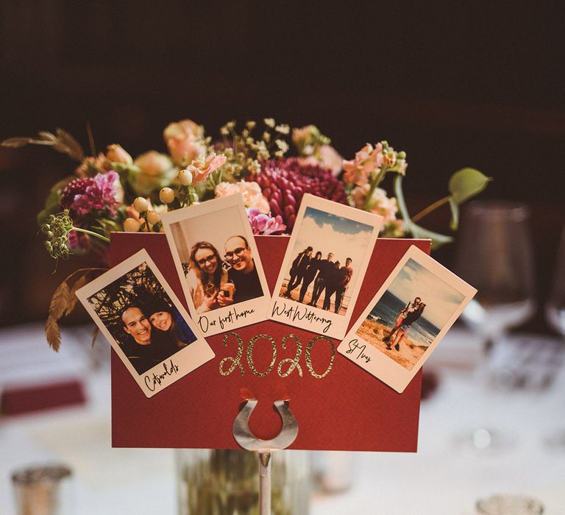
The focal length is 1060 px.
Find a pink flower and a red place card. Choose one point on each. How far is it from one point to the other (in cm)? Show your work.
Pink flower: pixel (295, 185), depth ≈ 72.6 cm
Red place card: pixel (267, 376), depth ≈ 69.3 cm
Gap across the image ≈ 12.8 cm
Depth gap = 72.6 − 69.3 = 3.3 cm
Distance = √(gap across the image² + depth gap²) = √(12.8² + 3.3²) = 13.2 cm
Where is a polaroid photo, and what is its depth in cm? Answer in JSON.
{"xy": [407, 319], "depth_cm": 68.9}
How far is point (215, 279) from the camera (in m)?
0.68
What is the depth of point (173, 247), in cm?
67.3
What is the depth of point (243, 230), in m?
0.67
